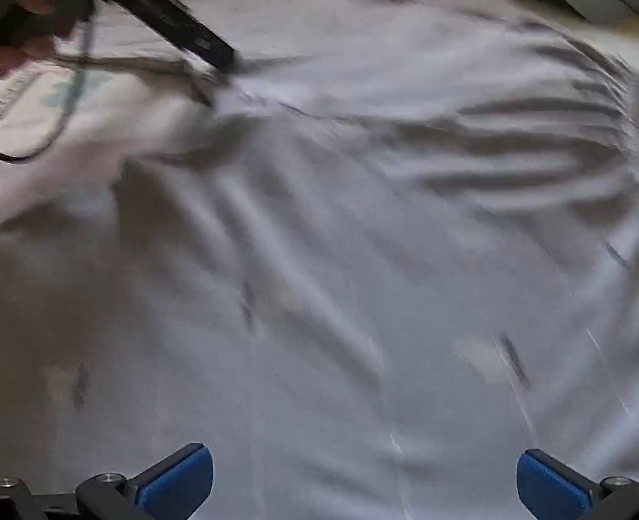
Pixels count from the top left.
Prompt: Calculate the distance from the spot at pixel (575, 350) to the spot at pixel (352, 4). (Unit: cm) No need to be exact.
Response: 34cm

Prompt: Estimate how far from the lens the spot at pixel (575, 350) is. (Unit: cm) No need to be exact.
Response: 17cm

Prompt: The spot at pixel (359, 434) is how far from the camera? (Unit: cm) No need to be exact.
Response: 16cm

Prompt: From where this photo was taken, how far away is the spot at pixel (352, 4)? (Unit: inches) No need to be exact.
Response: 15in

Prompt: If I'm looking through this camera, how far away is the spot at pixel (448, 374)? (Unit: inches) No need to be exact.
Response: 7in

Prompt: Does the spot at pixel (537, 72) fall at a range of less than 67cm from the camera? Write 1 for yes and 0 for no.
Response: 1

